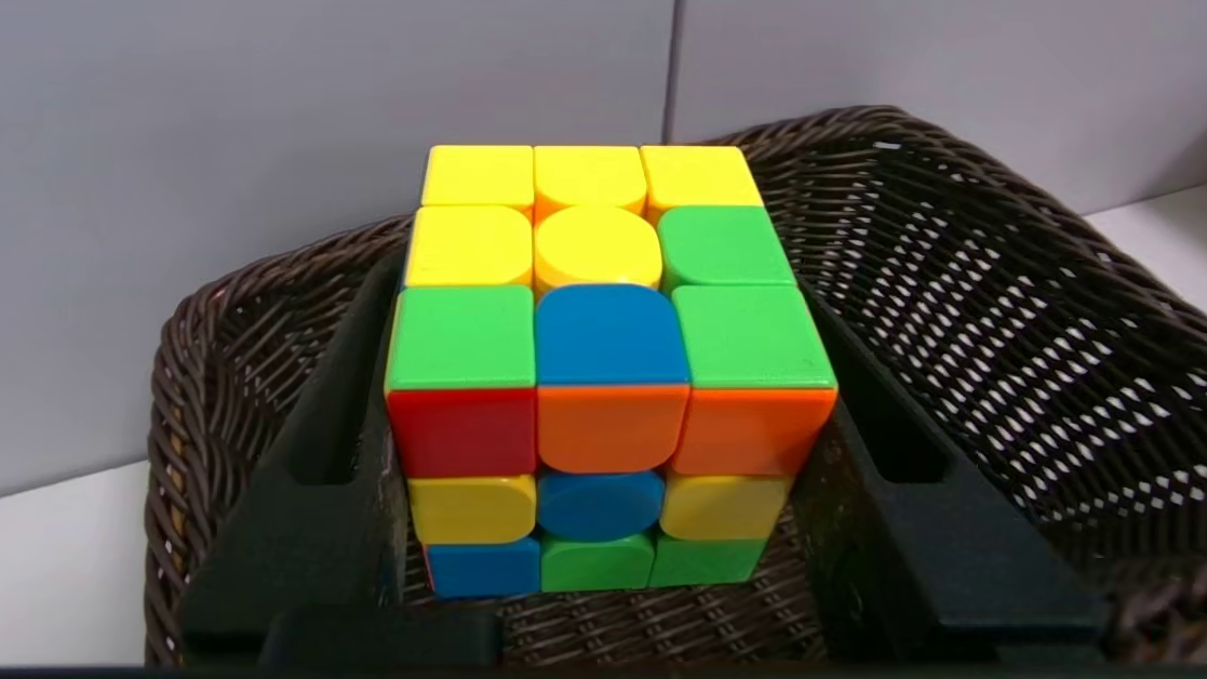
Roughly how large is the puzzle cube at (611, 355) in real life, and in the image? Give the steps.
True size ≈ 2.7 cm
Endpoints: (610, 284), (615, 471)
Apparent size = √((615 - 610)² + (471 - 284)²) = 187 px
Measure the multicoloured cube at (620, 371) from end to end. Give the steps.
True size ≈ 5.8 cm
Endpoints: (387, 371), (831, 371)
Apparent size = 831 - 387 = 444 px
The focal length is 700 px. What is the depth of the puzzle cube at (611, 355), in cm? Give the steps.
Distance = focal length × true size / apparent size = 700 × 2.7 / 187 = 10.1 cm
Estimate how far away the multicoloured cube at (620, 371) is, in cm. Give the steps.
Distance = focal length × true size / apparent size = 700 × 5.8 / 444 = 9.1 cm
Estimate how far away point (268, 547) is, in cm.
7.3
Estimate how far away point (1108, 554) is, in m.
0.199
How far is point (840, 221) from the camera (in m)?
0.297
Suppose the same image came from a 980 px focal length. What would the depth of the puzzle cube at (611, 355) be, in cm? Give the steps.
Distance = focal length × true size / apparent size = 980 × 2.7 / 187 = 14.1 cm
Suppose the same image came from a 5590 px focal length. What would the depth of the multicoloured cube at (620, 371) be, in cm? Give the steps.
Distance = focal length × true size / apparent size = 5590 × 5.8 / 444 = 73.0 cm
